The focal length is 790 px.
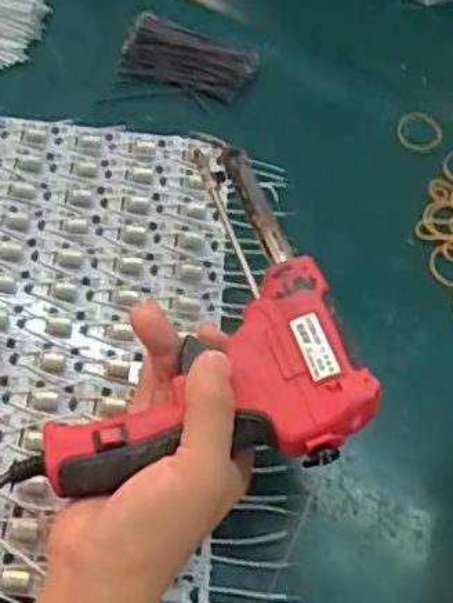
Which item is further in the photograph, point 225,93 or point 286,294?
point 225,93

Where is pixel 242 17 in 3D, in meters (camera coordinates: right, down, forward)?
(0.012, -0.220, 0.604)

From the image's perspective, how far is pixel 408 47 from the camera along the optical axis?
2.153 ft

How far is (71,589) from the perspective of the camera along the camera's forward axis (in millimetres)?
322

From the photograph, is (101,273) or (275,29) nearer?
(101,273)

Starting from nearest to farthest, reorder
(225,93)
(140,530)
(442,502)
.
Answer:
(140,530) < (442,502) < (225,93)

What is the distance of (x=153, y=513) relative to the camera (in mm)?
322

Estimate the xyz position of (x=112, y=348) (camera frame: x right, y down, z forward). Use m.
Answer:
(-0.063, 0.026, 0.433)

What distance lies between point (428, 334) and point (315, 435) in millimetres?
159

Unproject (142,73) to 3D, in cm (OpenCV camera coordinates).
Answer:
(-5.9, -16.1, 54.9)

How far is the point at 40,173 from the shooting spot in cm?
48.8

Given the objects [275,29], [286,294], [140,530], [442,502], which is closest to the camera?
[140,530]

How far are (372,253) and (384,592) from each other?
0.197 m

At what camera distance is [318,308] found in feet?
1.212

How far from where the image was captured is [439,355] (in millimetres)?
466

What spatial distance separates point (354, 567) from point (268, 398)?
4.28 inches

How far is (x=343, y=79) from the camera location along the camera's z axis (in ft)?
1.833

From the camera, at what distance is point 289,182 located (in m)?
0.521

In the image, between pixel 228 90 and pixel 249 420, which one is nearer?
pixel 249 420

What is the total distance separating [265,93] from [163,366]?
0.828 ft

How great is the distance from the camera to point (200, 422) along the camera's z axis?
1.099ft

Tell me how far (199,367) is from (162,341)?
3.6 cm

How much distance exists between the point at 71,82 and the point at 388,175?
226mm
